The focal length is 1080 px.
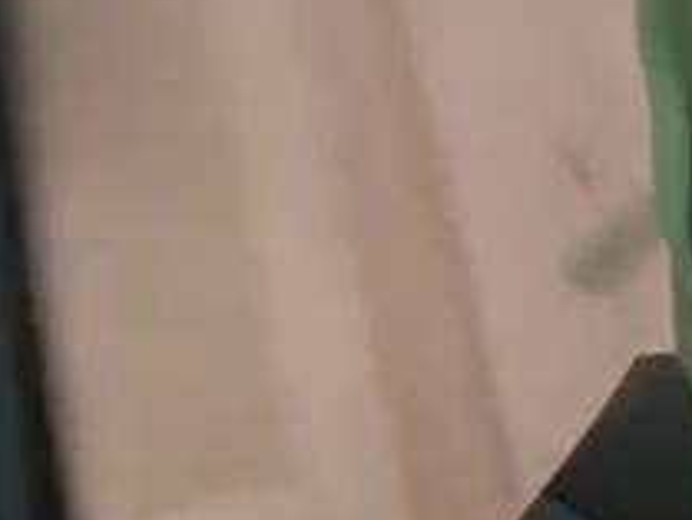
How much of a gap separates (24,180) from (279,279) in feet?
0.214

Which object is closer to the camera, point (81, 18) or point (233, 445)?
point (233, 445)

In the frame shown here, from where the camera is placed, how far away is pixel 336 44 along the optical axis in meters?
0.258

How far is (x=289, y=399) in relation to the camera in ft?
0.801

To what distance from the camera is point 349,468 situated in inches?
9.38

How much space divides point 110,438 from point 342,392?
51 mm

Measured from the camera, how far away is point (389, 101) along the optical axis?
9.95 inches

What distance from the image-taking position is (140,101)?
0.266 metres

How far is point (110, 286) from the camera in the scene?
258mm

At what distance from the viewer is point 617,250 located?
0.235 meters

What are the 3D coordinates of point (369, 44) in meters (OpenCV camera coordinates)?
(0.006, -0.050, 0.256)

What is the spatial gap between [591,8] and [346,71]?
59 mm

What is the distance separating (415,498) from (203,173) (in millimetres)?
88

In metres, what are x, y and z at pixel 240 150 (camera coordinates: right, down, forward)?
(-0.023, -0.025, 0.258)

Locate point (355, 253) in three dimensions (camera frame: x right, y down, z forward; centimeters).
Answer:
(0.3, -0.2, 24.7)

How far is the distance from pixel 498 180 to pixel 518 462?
0.063 meters

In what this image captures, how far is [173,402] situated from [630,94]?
4.85 inches

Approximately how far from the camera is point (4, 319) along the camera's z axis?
25.9cm

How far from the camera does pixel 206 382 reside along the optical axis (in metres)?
0.249
